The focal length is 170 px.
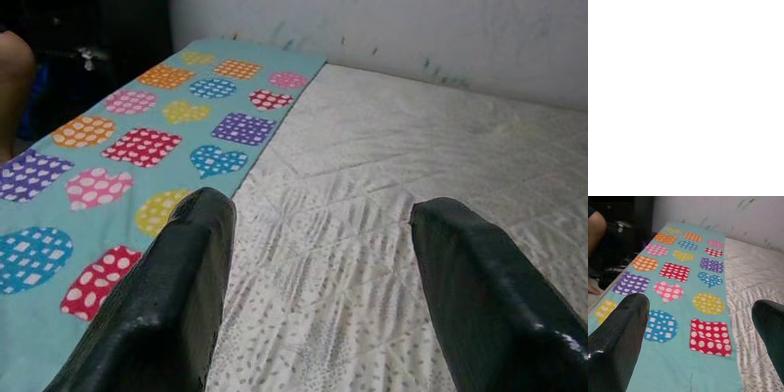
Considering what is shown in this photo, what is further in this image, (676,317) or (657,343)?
(676,317)

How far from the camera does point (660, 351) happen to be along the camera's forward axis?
1.572ft

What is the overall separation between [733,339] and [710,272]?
1.396 ft

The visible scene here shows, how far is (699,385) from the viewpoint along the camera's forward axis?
1.384 feet

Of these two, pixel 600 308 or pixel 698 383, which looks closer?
pixel 698 383

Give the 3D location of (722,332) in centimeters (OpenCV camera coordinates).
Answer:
(12.8, 13.5, 57.7)

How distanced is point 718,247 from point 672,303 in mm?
700

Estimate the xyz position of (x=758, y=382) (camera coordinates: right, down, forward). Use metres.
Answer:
(0.206, 0.252, 0.465)

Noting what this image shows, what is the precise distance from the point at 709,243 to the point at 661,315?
2.562ft

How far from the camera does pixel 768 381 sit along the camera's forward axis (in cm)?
47.1

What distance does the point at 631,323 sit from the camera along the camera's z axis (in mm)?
73

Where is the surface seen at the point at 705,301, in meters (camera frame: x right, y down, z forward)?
(0.084, 0.030, 0.694)

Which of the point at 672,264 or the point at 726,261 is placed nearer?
the point at 672,264

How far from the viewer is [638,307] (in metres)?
0.082

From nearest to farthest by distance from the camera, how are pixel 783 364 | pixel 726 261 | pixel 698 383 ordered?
pixel 783 364
pixel 698 383
pixel 726 261

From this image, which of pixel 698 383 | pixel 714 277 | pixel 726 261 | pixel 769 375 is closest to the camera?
pixel 698 383

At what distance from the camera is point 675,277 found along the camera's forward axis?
78.6 cm

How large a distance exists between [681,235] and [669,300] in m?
0.694

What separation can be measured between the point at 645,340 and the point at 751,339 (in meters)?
0.361

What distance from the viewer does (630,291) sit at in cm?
65.4

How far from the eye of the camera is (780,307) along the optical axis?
8.2 centimetres

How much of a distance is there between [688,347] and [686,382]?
10.6cm

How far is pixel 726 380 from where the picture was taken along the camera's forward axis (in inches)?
17.64
